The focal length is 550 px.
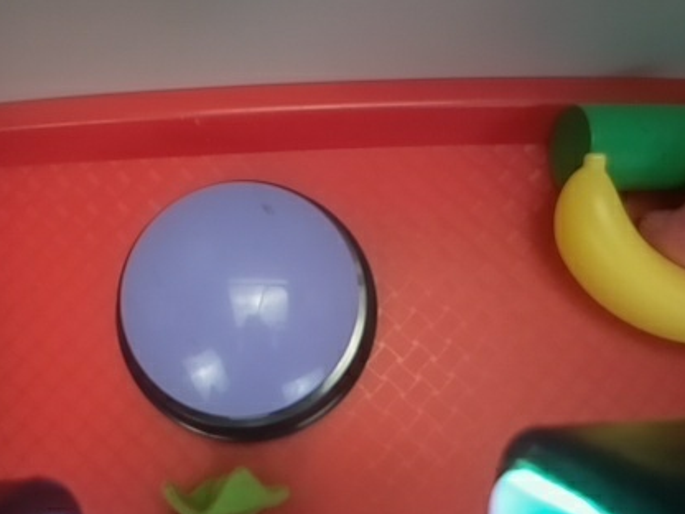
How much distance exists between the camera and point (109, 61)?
0.176 meters

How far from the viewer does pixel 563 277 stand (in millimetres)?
199

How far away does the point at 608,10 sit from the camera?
17.5 cm

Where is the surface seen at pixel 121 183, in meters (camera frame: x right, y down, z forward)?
(-0.079, -0.027, 0.193)

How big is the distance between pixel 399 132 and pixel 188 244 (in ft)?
0.286

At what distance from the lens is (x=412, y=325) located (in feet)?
0.623

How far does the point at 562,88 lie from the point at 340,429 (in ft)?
0.464

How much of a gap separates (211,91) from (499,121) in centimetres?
10.2

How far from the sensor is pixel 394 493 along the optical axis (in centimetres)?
17.6

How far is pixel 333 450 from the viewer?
0.177 meters

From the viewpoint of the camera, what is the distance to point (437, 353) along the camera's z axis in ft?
0.618

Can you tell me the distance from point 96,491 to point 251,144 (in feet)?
0.431

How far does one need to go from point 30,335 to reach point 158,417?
5.4 cm

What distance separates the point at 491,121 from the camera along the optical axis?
0.201 metres

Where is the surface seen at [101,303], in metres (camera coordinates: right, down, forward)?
(-0.084, 0.016, 0.182)

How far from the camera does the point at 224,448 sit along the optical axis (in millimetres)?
174

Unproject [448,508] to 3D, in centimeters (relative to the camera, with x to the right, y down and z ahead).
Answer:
(3.6, 8.4, 17.7)

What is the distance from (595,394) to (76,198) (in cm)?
19.7
